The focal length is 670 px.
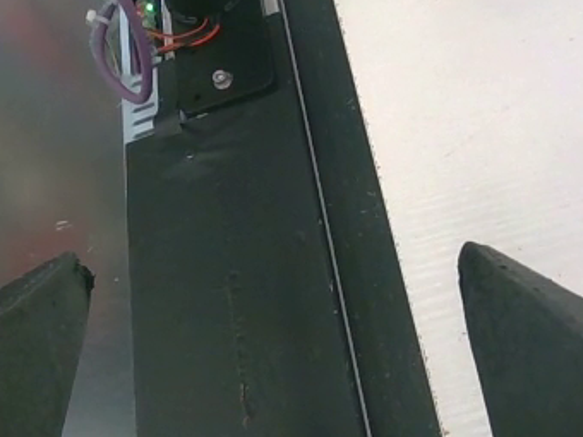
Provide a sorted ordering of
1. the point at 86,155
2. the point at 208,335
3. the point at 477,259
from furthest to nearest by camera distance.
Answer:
1. the point at 86,155
2. the point at 208,335
3. the point at 477,259

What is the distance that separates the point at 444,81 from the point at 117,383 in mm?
265

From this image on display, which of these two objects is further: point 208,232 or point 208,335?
point 208,232

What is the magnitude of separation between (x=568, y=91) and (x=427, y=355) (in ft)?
0.553

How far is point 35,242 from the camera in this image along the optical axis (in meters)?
0.456

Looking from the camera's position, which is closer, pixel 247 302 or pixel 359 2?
pixel 247 302

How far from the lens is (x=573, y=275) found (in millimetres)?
339

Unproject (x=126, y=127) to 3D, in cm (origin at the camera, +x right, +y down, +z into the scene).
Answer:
(-11.7, -6.4, 46.8)

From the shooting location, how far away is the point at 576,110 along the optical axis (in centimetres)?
37.1

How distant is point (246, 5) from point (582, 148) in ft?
0.792

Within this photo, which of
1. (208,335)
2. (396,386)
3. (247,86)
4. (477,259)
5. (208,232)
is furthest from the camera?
(247,86)

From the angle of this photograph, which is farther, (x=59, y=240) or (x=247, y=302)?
(x=59, y=240)

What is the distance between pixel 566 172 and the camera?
1.179 feet

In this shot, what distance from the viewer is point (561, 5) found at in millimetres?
398

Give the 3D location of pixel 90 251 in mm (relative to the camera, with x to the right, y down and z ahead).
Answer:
(-132, 21, 438)

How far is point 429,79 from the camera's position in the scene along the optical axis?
1.339 ft

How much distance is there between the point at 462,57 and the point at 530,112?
56 mm

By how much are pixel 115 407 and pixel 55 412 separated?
0.276 meters

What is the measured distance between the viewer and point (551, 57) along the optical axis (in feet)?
1.270

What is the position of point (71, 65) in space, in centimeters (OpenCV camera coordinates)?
(-17.1, -11.9, 51.1)

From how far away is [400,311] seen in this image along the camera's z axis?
0.361m

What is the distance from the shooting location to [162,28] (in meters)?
0.491

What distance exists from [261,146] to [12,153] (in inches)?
8.00
